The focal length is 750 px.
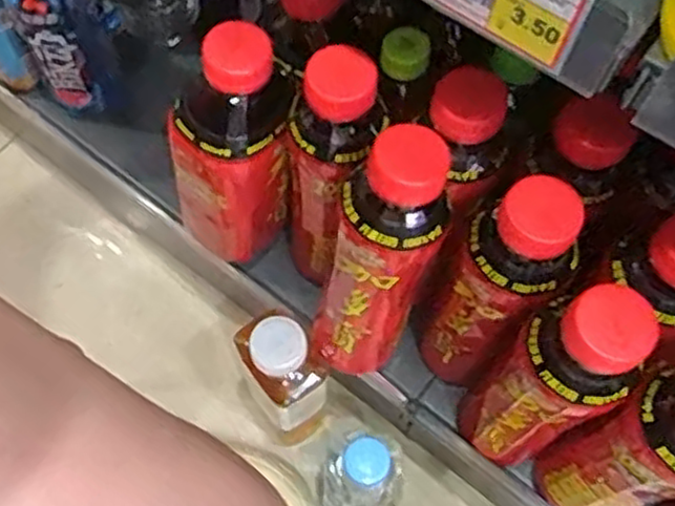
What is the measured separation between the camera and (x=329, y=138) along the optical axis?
0.43 m

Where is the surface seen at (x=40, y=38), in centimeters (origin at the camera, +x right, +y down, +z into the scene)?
(-23.0, -16.6, 57.3)

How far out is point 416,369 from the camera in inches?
22.74

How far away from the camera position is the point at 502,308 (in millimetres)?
420

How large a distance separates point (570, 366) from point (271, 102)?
22.9 cm

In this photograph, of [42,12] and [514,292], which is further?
[42,12]

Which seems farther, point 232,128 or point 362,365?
point 362,365

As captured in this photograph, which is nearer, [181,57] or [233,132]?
[233,132]

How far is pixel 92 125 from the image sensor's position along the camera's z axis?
67.8 cm

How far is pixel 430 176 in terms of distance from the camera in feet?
1.21

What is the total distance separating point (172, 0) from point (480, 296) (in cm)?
45.1

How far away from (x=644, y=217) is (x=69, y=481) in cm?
34.1

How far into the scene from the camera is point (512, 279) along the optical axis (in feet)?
1.30

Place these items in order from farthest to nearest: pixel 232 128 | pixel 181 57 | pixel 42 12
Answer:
pixel 181 57 → pixel 42 12 → pixel 232 128

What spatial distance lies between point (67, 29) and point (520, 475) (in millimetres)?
473

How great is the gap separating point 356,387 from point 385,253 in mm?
311

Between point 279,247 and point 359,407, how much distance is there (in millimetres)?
181

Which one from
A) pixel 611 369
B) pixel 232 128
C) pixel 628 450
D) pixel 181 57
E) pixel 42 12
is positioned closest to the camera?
pixel 611 369

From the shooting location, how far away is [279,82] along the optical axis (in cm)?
46.0

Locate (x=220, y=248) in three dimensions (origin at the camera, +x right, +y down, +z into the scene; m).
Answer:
(-0.090, -0.004, 0.578)

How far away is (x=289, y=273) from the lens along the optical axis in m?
0.60

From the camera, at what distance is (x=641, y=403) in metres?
0.37

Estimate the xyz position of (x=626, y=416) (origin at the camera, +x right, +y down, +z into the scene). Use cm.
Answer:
(14.3, 8.1, 37.9)
